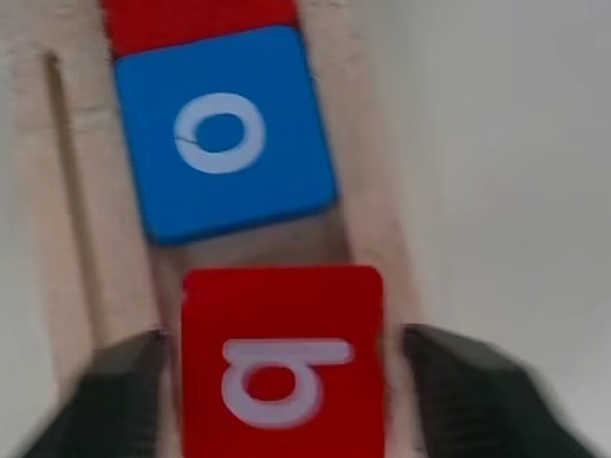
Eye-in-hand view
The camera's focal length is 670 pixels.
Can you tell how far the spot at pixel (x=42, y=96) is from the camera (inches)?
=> approximately 4.6 inches
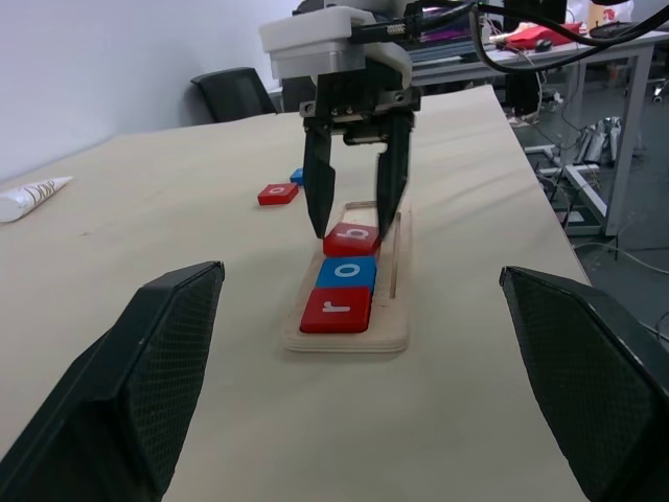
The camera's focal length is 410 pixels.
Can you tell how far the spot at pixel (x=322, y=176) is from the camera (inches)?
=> approximately 10.0 inches
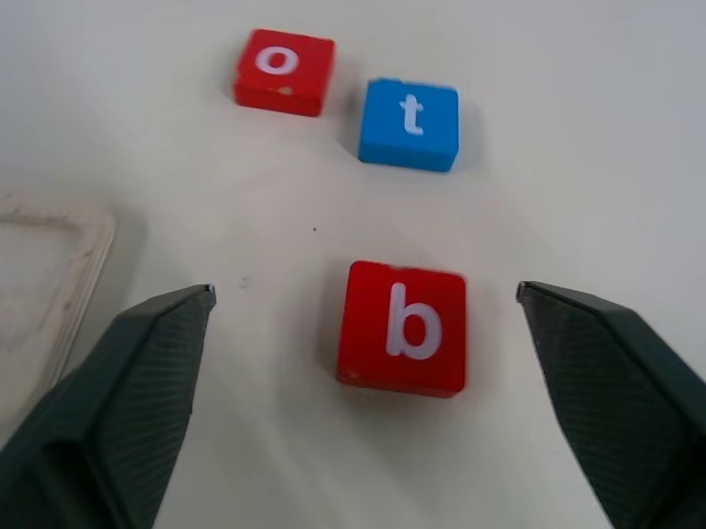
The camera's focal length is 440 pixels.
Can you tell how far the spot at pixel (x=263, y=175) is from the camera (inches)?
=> approximately 5.6 inches
